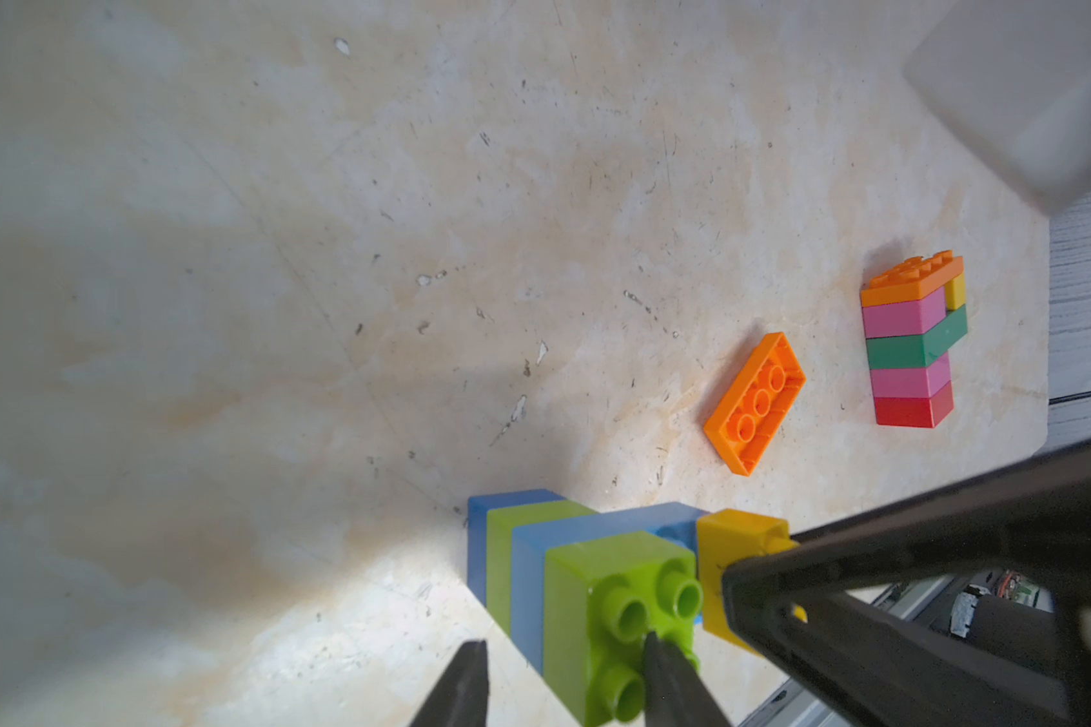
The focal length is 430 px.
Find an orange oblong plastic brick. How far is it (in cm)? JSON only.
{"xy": [743, 425], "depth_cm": 21.1}
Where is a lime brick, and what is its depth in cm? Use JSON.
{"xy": [623, 589], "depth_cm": 8.4}
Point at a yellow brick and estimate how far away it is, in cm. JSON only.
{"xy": [739, 535], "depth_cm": 11.0}
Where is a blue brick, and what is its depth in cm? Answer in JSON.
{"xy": [485, 503], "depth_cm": 14.1}
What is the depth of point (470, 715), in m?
0.083
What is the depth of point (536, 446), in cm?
16.3
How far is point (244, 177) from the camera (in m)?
0.115
